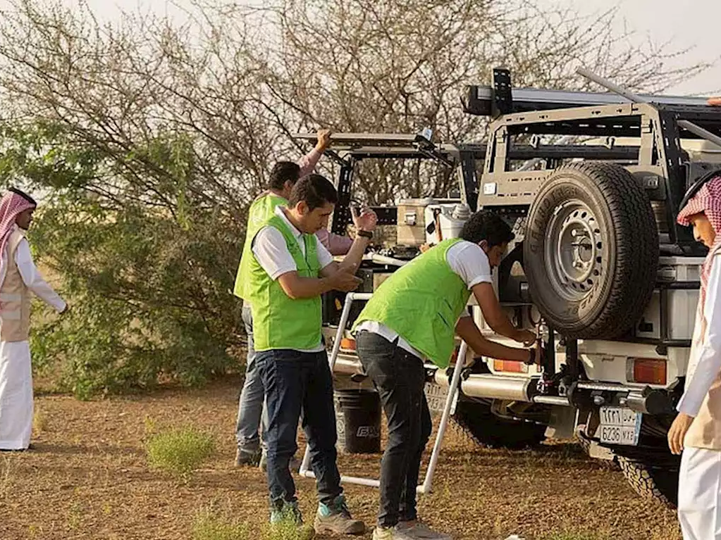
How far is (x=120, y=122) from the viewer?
13.1 m

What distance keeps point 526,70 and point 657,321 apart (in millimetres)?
7857

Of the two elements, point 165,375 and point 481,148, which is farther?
point 165,375

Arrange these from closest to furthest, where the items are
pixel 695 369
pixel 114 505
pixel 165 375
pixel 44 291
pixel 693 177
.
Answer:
pixel 695 369, pixel 693 177, pixel 114 505, pixel 44 291, pixel 165 375

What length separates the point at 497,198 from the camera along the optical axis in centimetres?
724

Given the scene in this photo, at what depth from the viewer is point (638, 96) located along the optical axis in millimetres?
7841

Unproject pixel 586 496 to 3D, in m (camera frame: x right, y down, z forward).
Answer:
(1.33, 1.33, 7.86)

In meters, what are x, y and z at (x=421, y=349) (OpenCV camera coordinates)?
(0.29, 0.37, 6.28)

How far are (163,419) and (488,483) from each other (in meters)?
3.92

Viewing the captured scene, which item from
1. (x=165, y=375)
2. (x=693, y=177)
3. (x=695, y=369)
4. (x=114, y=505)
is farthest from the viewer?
(x=165, y=375)

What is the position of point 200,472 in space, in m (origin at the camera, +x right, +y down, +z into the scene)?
(-1.03, 1.30, 8.67)

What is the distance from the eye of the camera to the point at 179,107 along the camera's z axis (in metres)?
13.0

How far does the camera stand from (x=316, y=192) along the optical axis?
671 centimetres

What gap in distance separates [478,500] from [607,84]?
2.51 m

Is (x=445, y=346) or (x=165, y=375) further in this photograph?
(x=165, y=375)

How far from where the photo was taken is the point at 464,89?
515 inches

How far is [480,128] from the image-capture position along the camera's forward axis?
13204 mm

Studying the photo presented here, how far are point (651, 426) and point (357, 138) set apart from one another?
2.99m

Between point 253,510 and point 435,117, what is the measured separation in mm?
6456

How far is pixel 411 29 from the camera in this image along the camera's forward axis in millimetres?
12875

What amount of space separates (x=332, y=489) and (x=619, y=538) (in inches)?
58.5

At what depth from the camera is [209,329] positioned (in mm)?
13458
